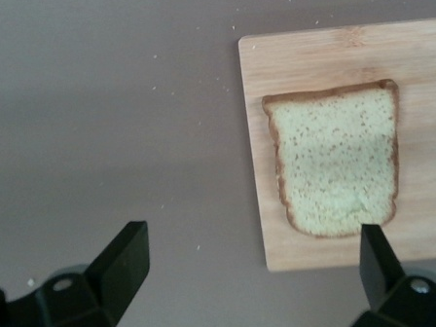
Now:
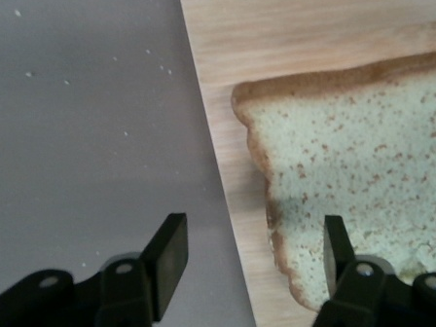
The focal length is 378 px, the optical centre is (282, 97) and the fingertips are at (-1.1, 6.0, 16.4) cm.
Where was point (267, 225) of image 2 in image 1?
[275, 174]
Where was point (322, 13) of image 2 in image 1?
[308, 62]
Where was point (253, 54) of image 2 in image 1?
[273, 81]
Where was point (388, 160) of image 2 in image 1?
[340, 137]
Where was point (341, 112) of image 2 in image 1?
[315, 110]
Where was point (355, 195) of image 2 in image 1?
[323, 156]
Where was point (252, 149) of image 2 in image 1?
[270, 128]
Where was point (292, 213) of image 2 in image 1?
[290, 166]
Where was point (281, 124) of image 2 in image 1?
[286, 115]
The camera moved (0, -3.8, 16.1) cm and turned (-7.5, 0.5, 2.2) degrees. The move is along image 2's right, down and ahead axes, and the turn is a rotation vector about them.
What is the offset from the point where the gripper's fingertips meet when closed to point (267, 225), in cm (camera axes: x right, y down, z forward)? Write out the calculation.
Same point in image 1: (275, 174)
Lens distortion: small
With the camera's turn undone = (275, 174) rotated by (7.5, -0.5, -2.2) degrees = (274, 124)
Parallax in y = 124 − 225 = -101 px
Pixels from centre = 124 − 97 = 27 px
Depth = (focal length × move down − pixels from centre × move ahead) / parallax = (378 × (-3.8) − 27 × 16.1) / (-101) = (-1436.4 − 434.7) / (-101) = -1871.1 / (-101) = 18.5 cm
Right of the camera = (x − centre x) × depth / focal length = (267 − 282) × 18.5 / 378 = -0.7 cm
Down from the camera = (y − centre y) × depth / focal length = (225 − 97) × 18.5 / 378 = 6.3 cm
From the fingertips = (right, down, depth) − fingertips = (-0.7, 6.3, 18.5) − (-1.1, 6.0, 16.4) = (0.4, 0.3, 2.1) cm
Is that point where the fingertips would close? no
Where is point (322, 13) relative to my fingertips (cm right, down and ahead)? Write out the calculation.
Same point in image 1: (308, 62)
Lens distortion: small, but there's too little parallax to triangulate reliably
Depth by eye ≈ 15.9 cm
Right of the camera = (x − centre x) × depth / focal length = (322 − 282) × 15.9 / 378 = 1.7 cm
Down from the camera = (y − centre y) × depth / focal length = (13 − 97) × 15.9 / 378 = -3.5 cm
From the fingertips = (right, down, depth) − fingertips = (1.7, -3.5, 15.9) − (-1.1, 6.0, 16.4) = (2.8, -9.5, -0.5) cm
Is that point where the fingertips would close? no
